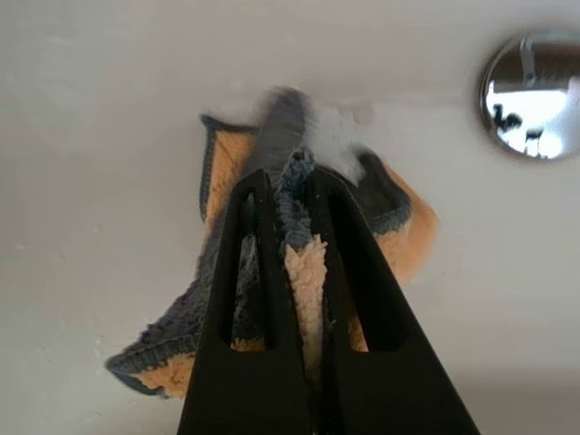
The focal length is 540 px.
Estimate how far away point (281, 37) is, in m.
0.301
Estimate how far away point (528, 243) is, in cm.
29.3
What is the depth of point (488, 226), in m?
0.295
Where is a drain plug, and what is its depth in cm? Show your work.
Pixel: (548, 94)
Edges: (547, 30), (554, 160)
Span in the image = sqrt((554 - 547)^2 + (160 - 30)^2) = 130 px
Real span: about 6.9 cm
Depth = focal length * real span / span in the image = 540 * 6.9 / 130 = 28.7 cm
